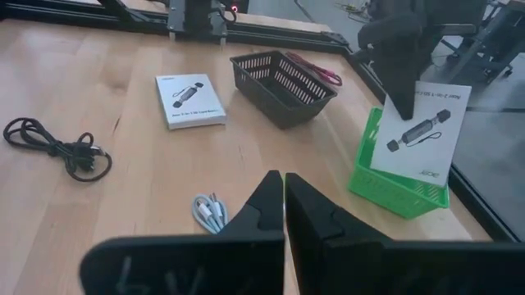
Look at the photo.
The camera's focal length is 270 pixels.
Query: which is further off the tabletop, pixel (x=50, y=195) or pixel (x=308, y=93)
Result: Pixel (x=308, y=93).
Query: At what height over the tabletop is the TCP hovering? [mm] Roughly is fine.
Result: 182 mm.
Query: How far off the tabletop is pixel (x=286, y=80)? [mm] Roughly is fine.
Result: 18 mm.
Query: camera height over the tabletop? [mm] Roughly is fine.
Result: 268 mm.
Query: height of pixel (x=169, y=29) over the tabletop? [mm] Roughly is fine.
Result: 21 mm.
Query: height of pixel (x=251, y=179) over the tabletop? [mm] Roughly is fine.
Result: 0 mm.
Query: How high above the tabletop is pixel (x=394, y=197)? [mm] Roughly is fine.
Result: 32 mm.
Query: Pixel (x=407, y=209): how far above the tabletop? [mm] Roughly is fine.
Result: 21 mm.
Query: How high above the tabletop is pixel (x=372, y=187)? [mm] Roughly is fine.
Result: 30 mm.
